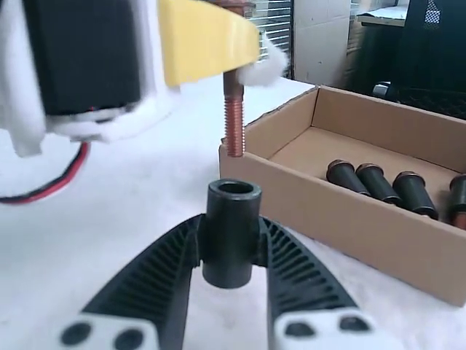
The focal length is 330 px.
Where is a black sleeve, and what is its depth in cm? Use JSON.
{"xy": [233, 200], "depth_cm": 11.3}
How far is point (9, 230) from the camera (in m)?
0.196
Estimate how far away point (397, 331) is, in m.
0.150
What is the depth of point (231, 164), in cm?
20.4
